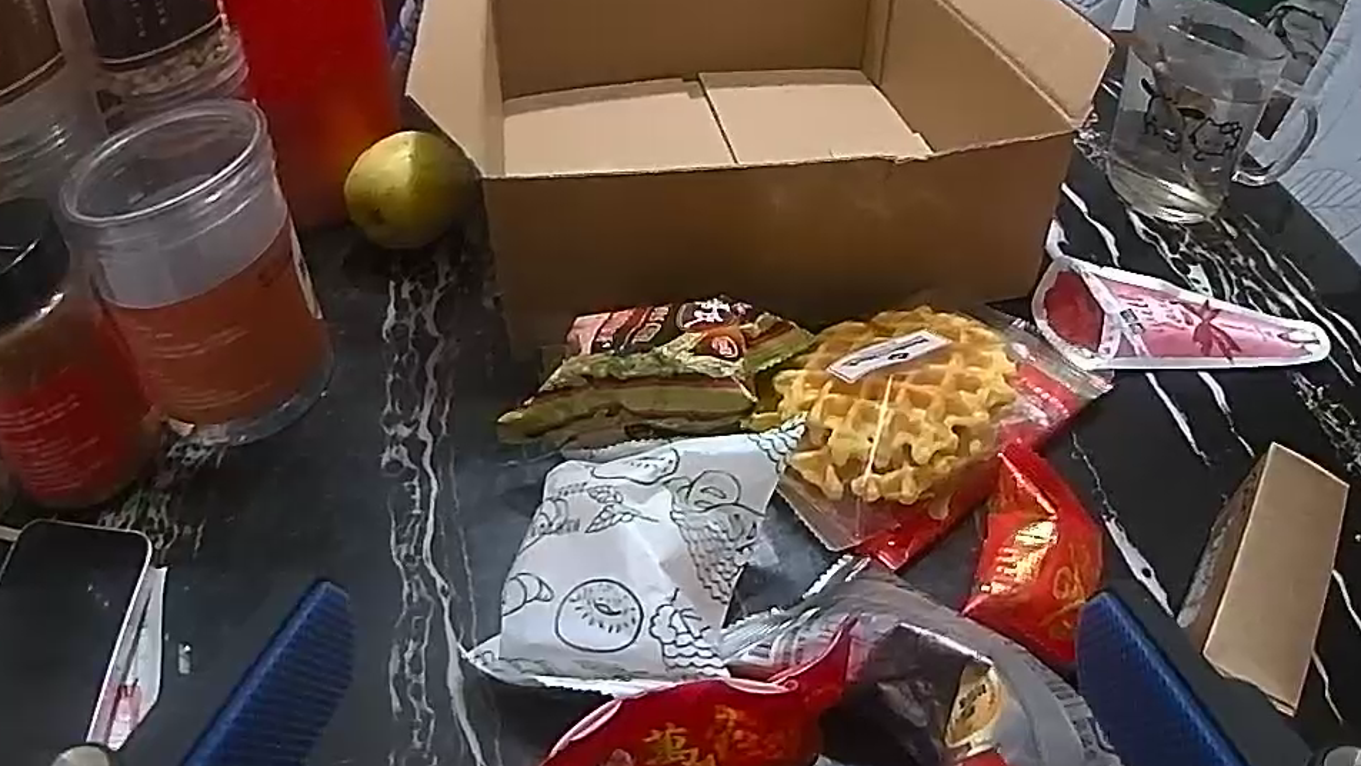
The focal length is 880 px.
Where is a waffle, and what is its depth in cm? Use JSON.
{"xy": [896, 432], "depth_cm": 27.6}
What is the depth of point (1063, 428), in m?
0.33
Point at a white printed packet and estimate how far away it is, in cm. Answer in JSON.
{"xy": [619, 586], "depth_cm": 21.5}
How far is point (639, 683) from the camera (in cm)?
20.5
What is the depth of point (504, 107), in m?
0.50
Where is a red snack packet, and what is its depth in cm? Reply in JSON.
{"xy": [1038, 560], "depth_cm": 24.3}
